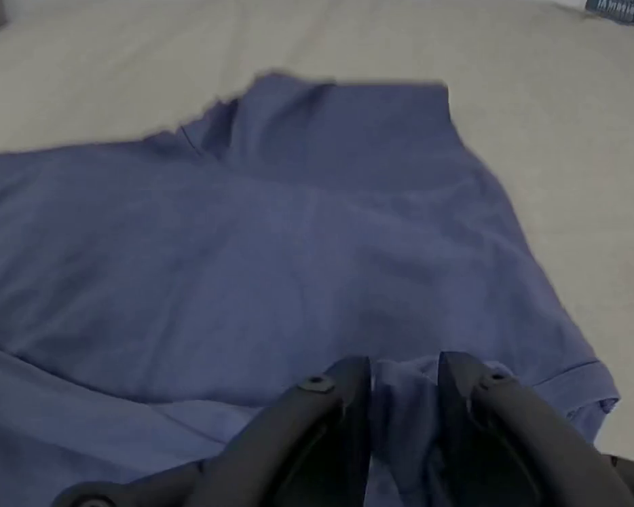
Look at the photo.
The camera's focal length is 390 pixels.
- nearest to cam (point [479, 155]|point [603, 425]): Point [603, 425]
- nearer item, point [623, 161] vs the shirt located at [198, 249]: The shirt located at [198, 249]
